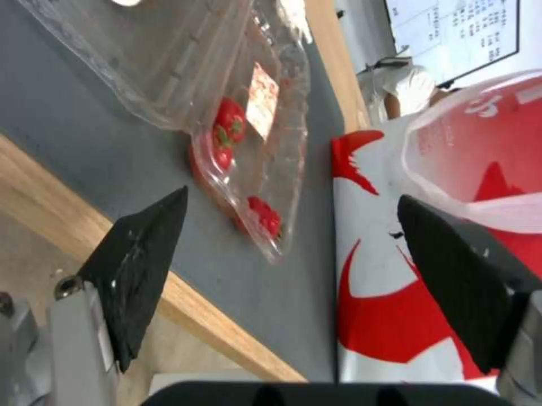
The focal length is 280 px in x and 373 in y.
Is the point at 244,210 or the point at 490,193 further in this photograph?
the point at 490,193

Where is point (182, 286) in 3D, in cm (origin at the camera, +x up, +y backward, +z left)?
(-3.5, -15.7, 5.0)

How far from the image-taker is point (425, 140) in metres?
0.302

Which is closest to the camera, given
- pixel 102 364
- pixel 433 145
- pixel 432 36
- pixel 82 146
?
pixel 102 364

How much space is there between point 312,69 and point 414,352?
0.314 meters

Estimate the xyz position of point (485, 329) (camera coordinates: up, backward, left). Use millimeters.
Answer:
(-28, -79, -63)

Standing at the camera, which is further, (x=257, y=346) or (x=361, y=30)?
(x=361, y=30)

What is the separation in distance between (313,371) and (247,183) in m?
0.158

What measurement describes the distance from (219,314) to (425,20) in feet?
10.772

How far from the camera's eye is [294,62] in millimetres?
288

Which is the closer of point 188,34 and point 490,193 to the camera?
point 188,34

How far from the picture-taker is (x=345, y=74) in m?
0.648

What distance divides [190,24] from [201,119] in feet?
0.256

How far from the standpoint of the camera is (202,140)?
0.472 feet

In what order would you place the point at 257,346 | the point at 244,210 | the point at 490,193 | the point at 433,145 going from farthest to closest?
the point at 433,145 → the point at 490,193 → the point at 257,346 → the point at 244,210

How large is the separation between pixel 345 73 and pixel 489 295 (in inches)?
25.14

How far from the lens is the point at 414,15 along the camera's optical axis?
2.679 m

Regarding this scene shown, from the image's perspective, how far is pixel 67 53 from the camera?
0.398 feet

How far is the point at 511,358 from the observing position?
0.073m

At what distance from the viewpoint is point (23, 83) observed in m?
0.106

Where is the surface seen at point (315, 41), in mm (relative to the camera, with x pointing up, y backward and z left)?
(206, -458, -77)

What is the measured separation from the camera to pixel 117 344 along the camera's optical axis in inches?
2.90

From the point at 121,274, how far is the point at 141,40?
12.2cm
